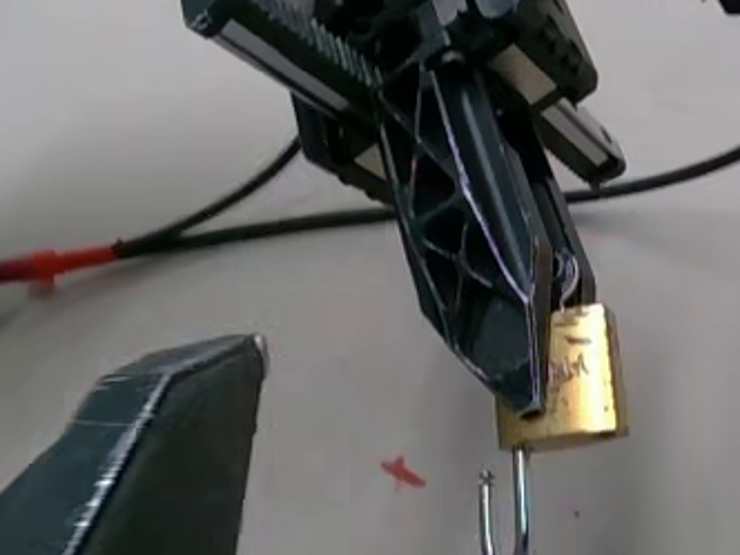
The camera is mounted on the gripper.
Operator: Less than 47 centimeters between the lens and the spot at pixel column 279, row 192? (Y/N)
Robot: Y
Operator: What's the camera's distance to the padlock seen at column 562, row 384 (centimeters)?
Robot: 14.1 centimeters
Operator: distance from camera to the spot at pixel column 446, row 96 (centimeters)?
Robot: 16.3 centimeters
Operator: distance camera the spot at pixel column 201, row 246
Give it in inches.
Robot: 13.0 inches
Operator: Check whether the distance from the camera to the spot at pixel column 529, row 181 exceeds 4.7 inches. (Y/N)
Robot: Y
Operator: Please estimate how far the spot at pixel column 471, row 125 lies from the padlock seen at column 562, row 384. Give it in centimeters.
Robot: 5.0 centimeters
